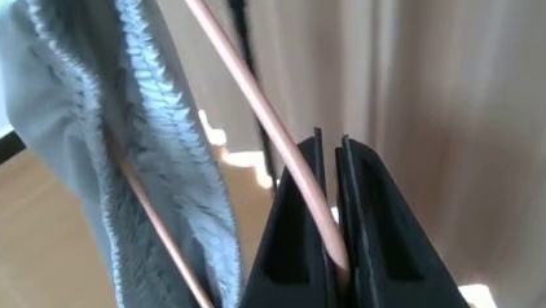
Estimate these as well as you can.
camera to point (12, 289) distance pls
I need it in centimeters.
Around 134.4 centimeters
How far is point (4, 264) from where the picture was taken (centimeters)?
Around 141.2 centimeters
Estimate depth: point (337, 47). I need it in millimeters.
Around 711 millimeters
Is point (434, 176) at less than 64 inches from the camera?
Yes
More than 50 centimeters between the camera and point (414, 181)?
Yes
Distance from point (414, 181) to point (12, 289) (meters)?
Around 1.260 meters
